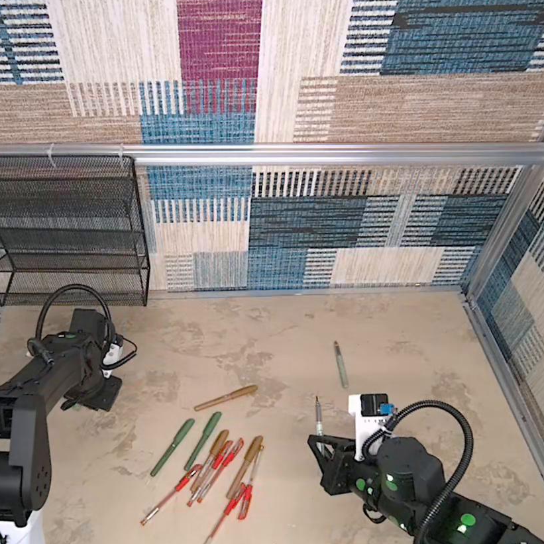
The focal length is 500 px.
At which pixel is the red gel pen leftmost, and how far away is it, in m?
(181, 485), 0.922 m
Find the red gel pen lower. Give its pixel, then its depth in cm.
(234, 499), 90.4 cm
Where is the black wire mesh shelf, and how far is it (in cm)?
(45, 230), 111.1 cm
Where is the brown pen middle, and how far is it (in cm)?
(216, 448), 95.8 cm
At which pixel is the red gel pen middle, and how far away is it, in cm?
(220, 470), 94.0 cm
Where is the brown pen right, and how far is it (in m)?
(250, 458), 0.951 m
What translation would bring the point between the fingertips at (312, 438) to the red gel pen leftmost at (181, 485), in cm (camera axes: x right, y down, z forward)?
-21.4, 11.3, 13.9
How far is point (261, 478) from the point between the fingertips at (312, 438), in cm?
19.4
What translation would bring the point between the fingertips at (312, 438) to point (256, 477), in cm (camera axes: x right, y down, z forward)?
-7.4, 10.1, 14.9
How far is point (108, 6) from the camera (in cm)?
77.2
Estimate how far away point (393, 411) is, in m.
0.669
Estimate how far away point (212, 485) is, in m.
0.919
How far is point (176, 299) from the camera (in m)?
1.237
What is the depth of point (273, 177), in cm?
102.8
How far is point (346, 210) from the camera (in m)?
1.097
